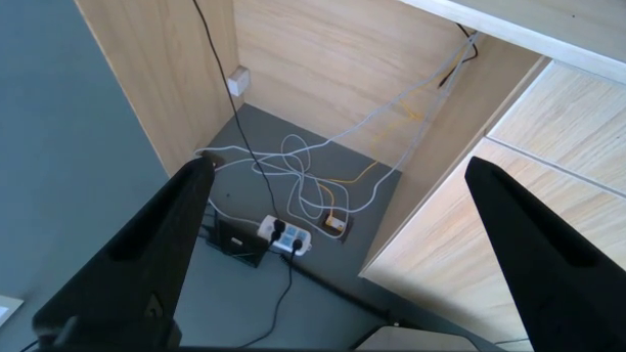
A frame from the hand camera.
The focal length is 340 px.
camera-to-point 284,145 minus camera-to-point 255,304?
Approximately 25.5 cm

In this image, which is closer: point 572,154 or point 406,99?
Point 572,154

What's the spatial distance between point 572,154 and point 255,304?
Approximately 86.2 cm

Could you check if point 282,215 is closer to the camera than 50 cm? Answer yes or no.
No

Depth reading at point 311,88?
Approximately 114.1 cm

Find the distance between point 461,258 and the camera.
Approximately 71.8 cm

